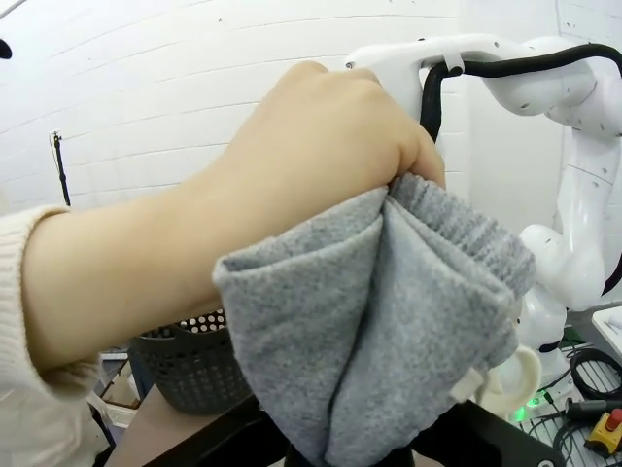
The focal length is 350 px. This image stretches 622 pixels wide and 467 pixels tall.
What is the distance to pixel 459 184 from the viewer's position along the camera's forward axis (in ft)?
5.234

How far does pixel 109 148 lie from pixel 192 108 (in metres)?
0.577

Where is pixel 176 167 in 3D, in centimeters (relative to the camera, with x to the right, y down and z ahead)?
(-70.7, -37.4, 175.6)

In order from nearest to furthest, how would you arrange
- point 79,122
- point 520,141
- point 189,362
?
1. point 189,362
2. point 520,141
3. point 79,122

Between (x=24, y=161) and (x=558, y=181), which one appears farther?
(x=24, y=161)

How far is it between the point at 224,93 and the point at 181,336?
1461mm

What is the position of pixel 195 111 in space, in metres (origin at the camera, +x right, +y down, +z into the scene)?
(-0.581, -0.648, 1.658)

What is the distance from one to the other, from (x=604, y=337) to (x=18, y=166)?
3.194 meters

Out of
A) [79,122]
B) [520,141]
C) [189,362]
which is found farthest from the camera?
[79,122]

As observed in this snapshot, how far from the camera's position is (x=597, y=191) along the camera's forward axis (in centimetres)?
49.4

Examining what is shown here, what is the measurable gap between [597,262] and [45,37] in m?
2.746

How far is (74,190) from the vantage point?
1.856 m

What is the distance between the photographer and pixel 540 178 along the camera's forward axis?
151.8 cm

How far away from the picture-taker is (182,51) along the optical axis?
1550 millimetres

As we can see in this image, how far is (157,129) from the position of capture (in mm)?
1698

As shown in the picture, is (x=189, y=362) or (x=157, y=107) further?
(x=157, y=107)

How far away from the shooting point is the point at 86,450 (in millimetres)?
450

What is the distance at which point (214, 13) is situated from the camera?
147.3cm

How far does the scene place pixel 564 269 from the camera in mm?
512

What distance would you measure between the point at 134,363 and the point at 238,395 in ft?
2.662

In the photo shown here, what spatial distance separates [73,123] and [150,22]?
2.491ft

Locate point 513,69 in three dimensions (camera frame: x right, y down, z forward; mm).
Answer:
(276, -228, 381)

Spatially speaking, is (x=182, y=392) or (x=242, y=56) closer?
(x=182, y=392)
